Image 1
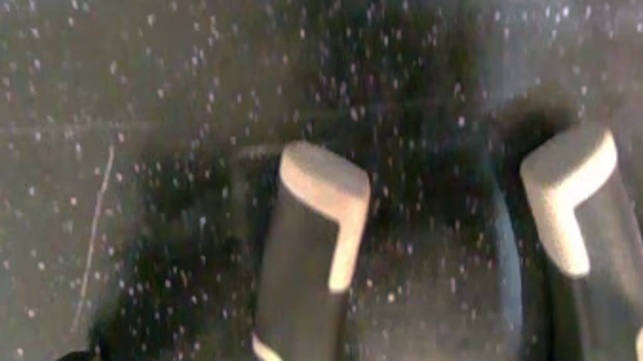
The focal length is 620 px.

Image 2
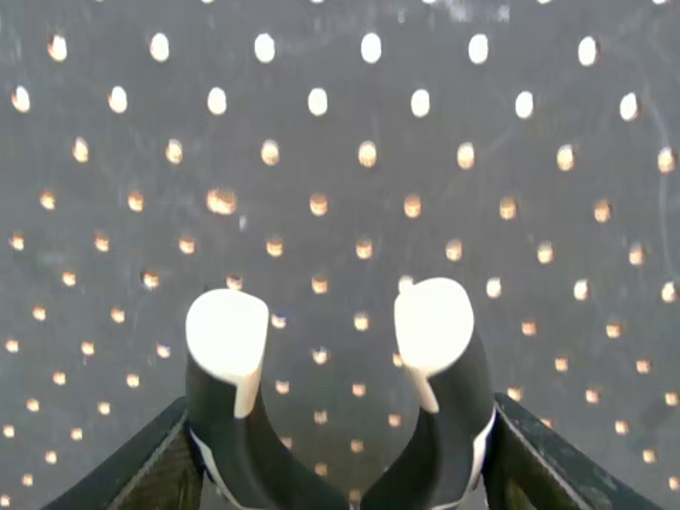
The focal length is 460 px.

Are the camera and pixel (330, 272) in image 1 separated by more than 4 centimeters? yes
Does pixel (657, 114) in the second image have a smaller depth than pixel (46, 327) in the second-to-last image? no
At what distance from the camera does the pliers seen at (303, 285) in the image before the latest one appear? 8.1 centimeters
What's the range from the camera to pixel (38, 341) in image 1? 10.2 centimeters
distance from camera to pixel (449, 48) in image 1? 8.4 centimeters
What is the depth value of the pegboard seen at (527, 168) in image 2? 15.0 centimeters
